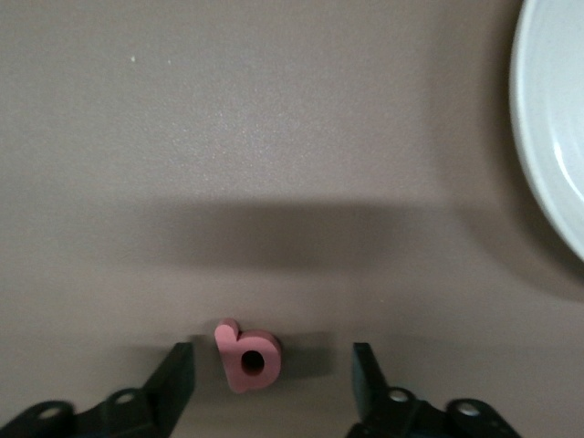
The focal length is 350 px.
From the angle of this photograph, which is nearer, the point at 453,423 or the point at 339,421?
the point at 453,423

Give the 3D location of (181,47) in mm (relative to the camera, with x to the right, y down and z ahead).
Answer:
(-48, -73, 147)

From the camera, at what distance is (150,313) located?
0.523 feet

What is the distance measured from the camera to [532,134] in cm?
14.8

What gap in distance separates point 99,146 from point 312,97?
93mm

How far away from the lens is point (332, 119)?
0.504 feet

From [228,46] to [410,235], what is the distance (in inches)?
4.51

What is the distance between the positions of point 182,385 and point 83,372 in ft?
0.18

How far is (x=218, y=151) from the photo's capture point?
0.15 m

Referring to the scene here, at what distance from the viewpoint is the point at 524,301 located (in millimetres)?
168

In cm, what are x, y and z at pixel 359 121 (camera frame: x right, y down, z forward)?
(2.8, -4.4, 15.4)

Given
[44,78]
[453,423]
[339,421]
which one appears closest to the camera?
[453,423]

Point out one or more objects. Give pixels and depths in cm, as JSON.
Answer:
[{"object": "round beige-white plate", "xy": [549, 137], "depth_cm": 15.2}, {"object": "salmon-pink foam loop-and-stem letter", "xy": [247, 357], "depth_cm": 16.4}]

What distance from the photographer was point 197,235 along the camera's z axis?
15.6 centimetres

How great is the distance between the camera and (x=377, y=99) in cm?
15.4

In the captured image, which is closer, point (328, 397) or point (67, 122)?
point (67, 122)

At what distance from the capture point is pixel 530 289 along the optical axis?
16.8 cm

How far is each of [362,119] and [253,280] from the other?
0.09 m
